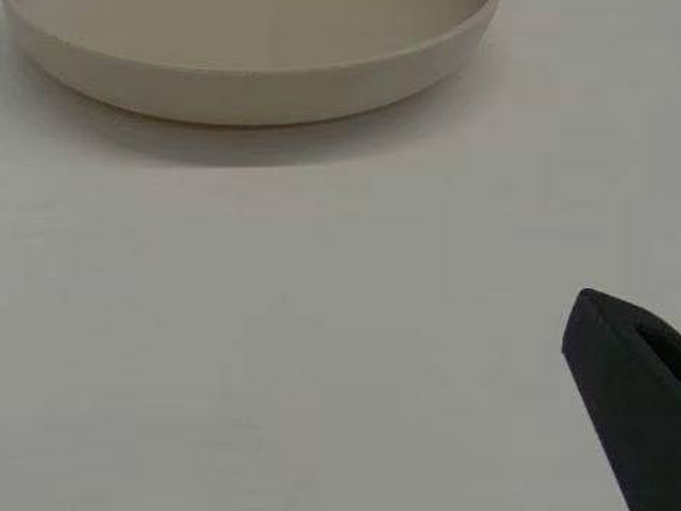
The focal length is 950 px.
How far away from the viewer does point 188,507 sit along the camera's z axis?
218mm

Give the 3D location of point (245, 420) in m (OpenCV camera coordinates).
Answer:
(-0.025, 0.043, 0.243)

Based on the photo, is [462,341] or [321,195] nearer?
[462,341]

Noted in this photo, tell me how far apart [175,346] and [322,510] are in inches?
2.73

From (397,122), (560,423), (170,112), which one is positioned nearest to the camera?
(560,423)

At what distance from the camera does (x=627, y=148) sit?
37.6 centimetres

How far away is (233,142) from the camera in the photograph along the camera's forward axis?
0.36m

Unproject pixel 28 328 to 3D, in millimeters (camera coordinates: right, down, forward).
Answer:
(-91, 21, 264)

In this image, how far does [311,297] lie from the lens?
0.29m

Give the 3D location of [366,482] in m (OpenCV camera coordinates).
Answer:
(0.006, 0.055, 0.231)

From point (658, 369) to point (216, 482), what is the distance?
140mm

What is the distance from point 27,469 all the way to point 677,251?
21.4 cm

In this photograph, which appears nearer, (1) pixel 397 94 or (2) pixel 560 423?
(2) pixel 560 423

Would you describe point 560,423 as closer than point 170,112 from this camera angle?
Yes

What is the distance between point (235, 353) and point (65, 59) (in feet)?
0.50

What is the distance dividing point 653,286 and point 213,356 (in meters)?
0.14

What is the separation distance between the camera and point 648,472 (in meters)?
0.11

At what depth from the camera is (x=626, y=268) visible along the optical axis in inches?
12.37

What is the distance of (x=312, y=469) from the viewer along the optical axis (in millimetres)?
232

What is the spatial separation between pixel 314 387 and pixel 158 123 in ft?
0.51

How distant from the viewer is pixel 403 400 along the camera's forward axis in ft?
0.84

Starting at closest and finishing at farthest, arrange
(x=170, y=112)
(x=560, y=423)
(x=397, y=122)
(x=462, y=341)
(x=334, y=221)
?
1. (x=560, y=423)
2. (x=462, y=341)
3. (x=334, y=221)
4. (x=170, y=112)
5. (x=397, y=122)

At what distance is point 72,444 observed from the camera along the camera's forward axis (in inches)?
9.04
